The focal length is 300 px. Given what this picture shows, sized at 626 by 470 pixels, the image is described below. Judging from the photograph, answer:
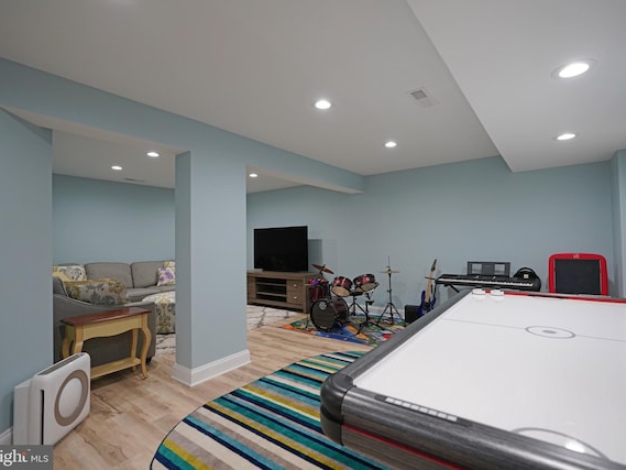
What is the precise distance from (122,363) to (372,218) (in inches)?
154

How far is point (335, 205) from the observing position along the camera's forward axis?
5688 mm

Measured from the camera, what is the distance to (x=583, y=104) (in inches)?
77.4

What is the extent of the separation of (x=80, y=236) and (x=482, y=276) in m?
6.41

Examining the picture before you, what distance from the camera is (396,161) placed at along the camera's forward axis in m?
4.31

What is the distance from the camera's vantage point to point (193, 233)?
2.79 m

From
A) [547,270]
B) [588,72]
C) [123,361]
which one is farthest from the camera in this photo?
[547,270]

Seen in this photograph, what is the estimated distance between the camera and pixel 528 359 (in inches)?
42.3

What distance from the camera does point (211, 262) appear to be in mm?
2933

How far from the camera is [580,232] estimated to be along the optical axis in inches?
140

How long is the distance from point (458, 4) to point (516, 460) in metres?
1.46

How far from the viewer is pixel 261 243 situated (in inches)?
253

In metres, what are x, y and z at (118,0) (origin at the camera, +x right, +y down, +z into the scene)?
(-0.90, -1.09, 1.46)

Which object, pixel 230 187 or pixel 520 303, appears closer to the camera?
pixel 520 303

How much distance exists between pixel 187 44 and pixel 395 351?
1.95m

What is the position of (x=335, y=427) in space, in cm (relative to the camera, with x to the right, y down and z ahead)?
(6, 52, 82)

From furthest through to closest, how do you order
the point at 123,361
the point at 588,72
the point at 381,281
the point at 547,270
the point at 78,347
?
the point at 381,281, the point at 547,270, the point at 123,361, the point at 78,347, the point at 588,72

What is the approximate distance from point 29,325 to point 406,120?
3307mm

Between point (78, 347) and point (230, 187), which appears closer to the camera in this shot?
point (78, 347)

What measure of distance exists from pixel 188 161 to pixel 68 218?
3877 millimetres

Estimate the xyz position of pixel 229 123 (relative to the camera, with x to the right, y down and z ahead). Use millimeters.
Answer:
(-783, -1052, 2928)

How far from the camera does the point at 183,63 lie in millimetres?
1975

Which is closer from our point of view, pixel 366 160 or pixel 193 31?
pixel 193 31
